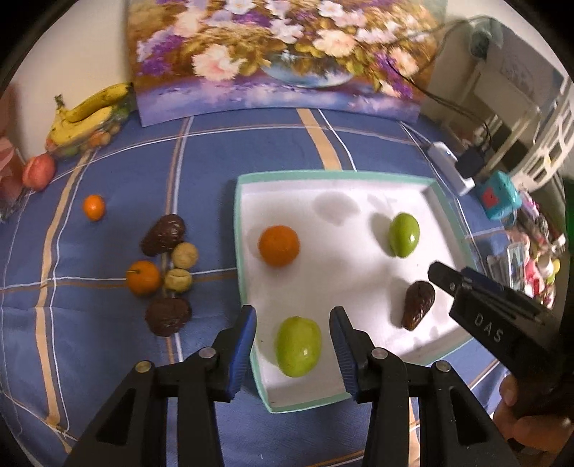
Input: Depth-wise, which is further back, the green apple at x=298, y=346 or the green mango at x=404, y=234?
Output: The green mango
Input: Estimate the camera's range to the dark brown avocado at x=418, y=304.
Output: ~19.0 cm
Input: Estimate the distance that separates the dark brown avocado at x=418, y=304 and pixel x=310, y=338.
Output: ~11.8 cm
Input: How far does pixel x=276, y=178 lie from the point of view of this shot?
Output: ~23.5 cm
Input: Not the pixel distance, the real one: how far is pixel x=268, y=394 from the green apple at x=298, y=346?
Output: ~6.3 cm
